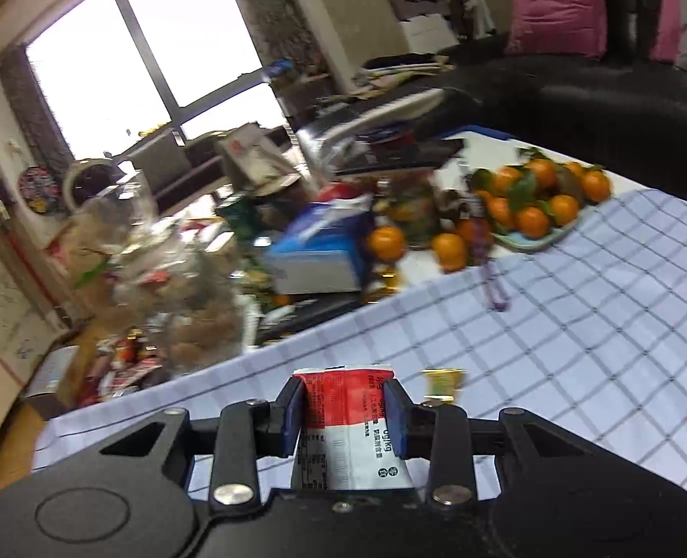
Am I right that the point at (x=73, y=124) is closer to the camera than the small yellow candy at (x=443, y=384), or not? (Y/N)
N

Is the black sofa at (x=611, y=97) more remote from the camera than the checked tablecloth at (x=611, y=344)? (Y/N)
Y

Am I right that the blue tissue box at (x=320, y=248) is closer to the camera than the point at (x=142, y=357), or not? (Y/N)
Y

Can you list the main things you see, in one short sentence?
I see a red and white packet in my gripper, a checked cloth, a small gold-wrapped item, oranges, a blue and white box, plastic bags, a dark sofa and a window.

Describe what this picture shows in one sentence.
My gripper is holding a red and white packet above a checked cloth on a cluttered table, with a dark sofa and a bright window in the background.

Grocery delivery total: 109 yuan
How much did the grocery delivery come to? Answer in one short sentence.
The grocery delivery came to 109 yuan.

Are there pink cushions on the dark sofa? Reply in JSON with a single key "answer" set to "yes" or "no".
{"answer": "yes"}

